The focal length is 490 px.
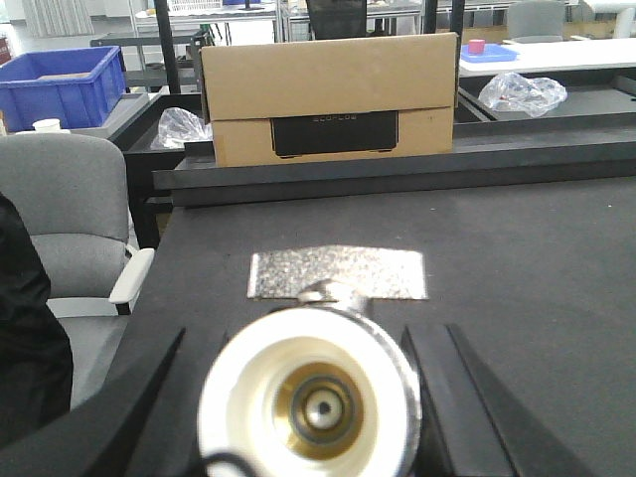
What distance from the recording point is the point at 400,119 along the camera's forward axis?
92.3 centimetres

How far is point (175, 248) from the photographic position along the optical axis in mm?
831

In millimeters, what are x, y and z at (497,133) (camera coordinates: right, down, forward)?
(446, -194, 1158)

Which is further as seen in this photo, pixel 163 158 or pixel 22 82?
pixel 22 82

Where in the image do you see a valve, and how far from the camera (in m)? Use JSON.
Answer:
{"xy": [309, 402], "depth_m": 0.112}

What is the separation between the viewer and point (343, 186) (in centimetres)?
95.2

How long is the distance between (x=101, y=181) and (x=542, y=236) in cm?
90.3

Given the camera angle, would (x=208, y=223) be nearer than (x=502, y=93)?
Yes

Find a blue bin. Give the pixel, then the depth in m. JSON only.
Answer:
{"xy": [60, 89], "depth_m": 1.380}

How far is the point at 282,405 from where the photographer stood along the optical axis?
0.356 feet

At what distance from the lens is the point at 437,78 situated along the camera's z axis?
35.35 inches

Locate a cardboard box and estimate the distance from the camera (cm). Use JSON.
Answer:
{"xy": [328, 94], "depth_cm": 89.0}

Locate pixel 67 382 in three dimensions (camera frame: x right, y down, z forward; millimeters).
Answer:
(-368, 255, 754)

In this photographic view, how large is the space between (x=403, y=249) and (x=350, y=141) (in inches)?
10.03

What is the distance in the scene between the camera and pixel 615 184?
95.5 cm

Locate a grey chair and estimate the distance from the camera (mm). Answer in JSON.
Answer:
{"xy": [60, 209], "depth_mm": 1145}

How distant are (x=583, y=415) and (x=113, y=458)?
0.553m

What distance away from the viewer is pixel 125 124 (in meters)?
1.509

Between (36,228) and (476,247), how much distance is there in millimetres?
988

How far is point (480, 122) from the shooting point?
3.785 feet

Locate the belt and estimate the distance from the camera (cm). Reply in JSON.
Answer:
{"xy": [517, 258], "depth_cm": 74.9}

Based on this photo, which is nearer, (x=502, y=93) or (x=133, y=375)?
(x=133, y=375)
